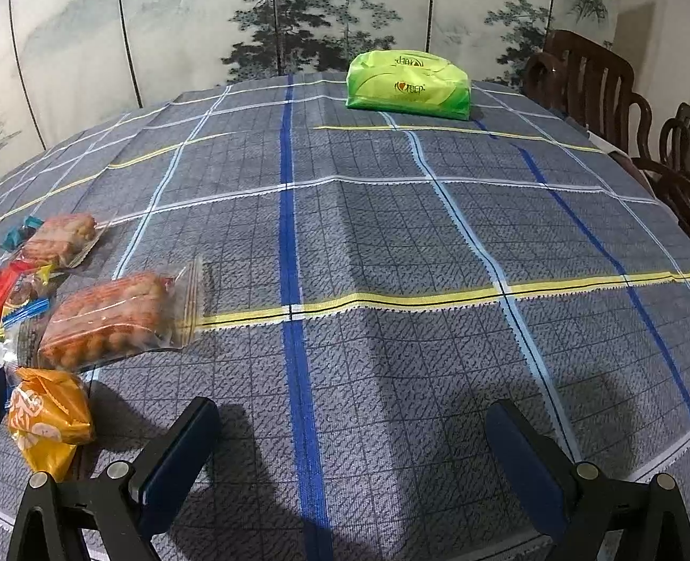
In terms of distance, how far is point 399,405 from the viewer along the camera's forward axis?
0.115 meters

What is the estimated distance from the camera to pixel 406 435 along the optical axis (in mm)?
107

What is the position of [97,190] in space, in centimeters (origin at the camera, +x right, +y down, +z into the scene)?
(-24.4, -9.4, 24.8)

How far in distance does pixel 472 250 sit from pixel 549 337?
0.213ft

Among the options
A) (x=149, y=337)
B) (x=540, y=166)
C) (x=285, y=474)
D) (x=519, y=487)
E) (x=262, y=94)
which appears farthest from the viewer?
(x=262, y=94)

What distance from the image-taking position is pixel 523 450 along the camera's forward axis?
0.074 meters

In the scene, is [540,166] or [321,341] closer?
[321,341]

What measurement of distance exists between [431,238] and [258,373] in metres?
0.117

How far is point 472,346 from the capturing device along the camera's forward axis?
0.434 ft

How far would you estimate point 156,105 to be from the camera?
0.460m

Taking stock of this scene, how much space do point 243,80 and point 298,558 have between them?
1143 mm

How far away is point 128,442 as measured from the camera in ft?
0.333

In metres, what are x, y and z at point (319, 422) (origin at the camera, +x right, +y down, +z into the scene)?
(-0.009, 0.052, 0.112)

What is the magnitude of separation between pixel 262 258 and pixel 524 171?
232 millimetres

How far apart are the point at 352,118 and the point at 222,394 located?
0.295 meters

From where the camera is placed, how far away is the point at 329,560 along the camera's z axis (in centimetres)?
7.7

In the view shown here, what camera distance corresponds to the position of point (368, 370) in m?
0.126

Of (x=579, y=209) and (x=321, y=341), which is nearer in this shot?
(x=321, y=341)

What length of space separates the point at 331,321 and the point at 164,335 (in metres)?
0.077

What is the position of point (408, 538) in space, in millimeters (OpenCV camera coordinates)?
(21, 84, 81)

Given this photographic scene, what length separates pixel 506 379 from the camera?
12.1 centimetres

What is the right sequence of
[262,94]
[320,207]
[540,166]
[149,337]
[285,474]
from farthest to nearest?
[262,94]
[540,166]
[320,207]
[149,337]
[285,474]

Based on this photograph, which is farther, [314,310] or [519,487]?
[314,310]
